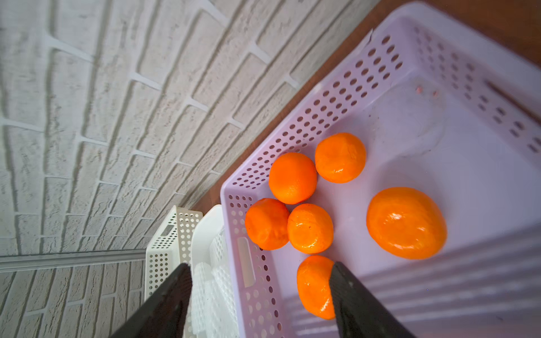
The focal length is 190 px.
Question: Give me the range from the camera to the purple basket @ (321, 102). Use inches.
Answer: Around 9.7 in

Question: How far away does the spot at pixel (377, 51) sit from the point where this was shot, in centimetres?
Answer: Around 20.5 cm

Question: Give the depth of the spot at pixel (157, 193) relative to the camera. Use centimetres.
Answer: Around 55.1 cm

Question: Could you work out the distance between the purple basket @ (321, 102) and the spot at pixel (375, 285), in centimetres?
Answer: Around 21.4 cm

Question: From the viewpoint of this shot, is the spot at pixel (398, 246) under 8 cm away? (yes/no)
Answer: No

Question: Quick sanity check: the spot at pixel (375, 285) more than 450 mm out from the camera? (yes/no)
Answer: No

